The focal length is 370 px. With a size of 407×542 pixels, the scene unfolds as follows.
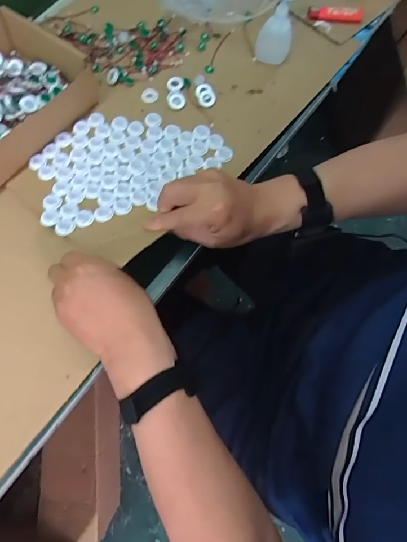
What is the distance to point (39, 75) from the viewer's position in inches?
18.94

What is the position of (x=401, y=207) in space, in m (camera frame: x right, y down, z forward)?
(0.228, -0.076, 0.442)

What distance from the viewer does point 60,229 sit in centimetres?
41.6

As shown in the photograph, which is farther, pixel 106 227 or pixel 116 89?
pixel 116 89

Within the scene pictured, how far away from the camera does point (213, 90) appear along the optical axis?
505 millimetres

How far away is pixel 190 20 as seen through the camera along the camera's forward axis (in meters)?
0.526

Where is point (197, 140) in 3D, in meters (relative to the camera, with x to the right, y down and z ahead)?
(-0.009, -0.177, 0.482)

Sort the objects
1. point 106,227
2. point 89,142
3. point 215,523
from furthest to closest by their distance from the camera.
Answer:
point 89,142 → point 106,227 → point 215,523

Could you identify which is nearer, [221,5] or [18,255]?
[18,255]

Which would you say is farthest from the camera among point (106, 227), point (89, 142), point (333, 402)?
point (89, 142)

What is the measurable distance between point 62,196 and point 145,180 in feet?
0.343

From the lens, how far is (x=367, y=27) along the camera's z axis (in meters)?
0.558

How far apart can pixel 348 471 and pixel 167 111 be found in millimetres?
458

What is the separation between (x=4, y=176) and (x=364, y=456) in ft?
1.582

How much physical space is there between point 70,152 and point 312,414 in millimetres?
425

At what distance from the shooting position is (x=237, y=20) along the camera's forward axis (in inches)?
20.75

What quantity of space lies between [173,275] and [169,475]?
20.9 cm

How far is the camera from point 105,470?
3.332 feet

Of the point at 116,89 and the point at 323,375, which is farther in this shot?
the point at 116,89

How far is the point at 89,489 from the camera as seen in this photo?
79.5 centimetres

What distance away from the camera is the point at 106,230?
419mm

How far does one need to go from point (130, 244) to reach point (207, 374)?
0.235 m

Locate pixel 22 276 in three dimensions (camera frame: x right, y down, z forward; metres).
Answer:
(-0.215, 0.005, 0.422)
